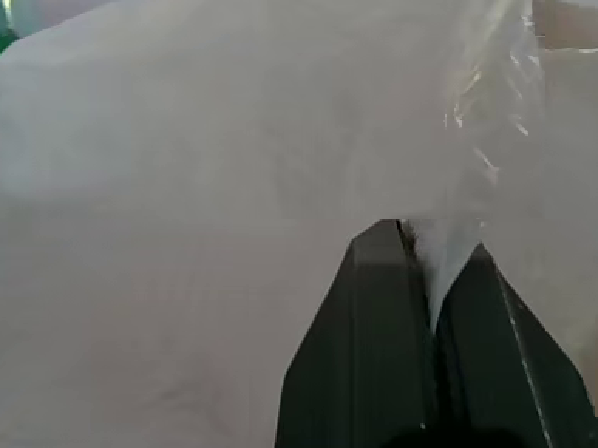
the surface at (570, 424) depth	6 cm
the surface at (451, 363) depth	6 cm
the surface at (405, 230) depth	8 cm
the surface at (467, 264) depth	7 cm
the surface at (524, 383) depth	6 cm
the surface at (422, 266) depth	8 cm
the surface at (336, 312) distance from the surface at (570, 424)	3 cm
